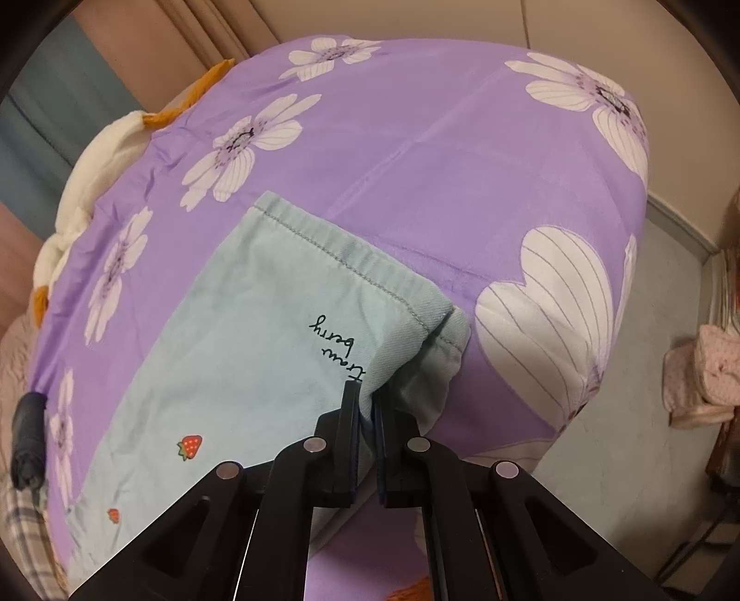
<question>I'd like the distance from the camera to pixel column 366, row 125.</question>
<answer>20.9 cm</answer>
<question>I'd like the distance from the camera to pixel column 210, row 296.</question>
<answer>16.1 cm</answer>
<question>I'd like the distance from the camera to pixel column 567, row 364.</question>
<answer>10.3 cm</answer>
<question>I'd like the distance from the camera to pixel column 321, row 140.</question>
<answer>22.1 cm</answer>
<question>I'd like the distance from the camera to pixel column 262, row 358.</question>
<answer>13.7 cm</answer>
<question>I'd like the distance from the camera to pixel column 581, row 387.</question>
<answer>10.3 cm</answer>
